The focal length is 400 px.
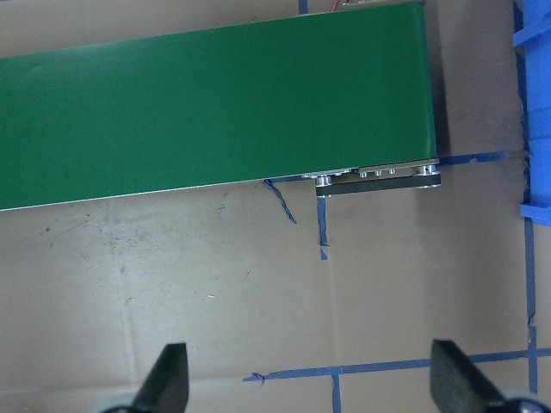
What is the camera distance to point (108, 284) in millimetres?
485

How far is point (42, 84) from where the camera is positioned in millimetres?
394

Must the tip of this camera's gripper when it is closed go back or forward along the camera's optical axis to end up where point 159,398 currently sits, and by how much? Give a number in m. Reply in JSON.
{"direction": "back", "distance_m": 0.047}

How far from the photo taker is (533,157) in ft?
1.456

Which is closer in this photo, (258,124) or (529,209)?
(258,124)

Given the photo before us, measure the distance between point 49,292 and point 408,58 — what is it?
0.484 m

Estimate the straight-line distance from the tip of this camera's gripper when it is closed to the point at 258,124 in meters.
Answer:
0.272

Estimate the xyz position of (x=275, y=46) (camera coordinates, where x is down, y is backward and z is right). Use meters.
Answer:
(-0.154, -0.385, -0.001)

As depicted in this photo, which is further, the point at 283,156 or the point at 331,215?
the point at 331,215

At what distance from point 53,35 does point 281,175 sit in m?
0.317

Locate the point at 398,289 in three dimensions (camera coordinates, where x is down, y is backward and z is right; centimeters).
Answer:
(9.9, -47.5, 14.3)

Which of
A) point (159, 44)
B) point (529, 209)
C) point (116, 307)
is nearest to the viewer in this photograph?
point (159, 44)

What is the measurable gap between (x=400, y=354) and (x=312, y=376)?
0.110m

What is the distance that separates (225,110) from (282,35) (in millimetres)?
90

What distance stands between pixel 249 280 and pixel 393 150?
8.82 inches

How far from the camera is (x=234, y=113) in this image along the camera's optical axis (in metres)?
0.392

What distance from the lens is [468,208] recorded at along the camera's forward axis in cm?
46.4

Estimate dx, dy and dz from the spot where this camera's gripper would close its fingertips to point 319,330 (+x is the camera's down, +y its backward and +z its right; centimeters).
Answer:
(9.2, -32.3, 4.0)

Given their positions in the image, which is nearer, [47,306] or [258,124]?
[258,124]

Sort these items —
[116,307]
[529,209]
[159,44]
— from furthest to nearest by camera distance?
[116,307] → [529,209] → [159,44]

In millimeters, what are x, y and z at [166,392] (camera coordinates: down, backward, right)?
(56, -120, -33)

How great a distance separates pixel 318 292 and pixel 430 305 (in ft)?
0.435

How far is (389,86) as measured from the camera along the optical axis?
38.6 cm

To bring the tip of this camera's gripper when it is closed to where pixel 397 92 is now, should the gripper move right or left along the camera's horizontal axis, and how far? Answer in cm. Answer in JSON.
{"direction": "right", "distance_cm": 10.4}

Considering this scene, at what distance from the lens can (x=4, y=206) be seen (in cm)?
40.3

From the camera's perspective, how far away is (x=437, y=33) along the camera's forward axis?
0.446 m

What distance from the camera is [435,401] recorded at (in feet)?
0.465
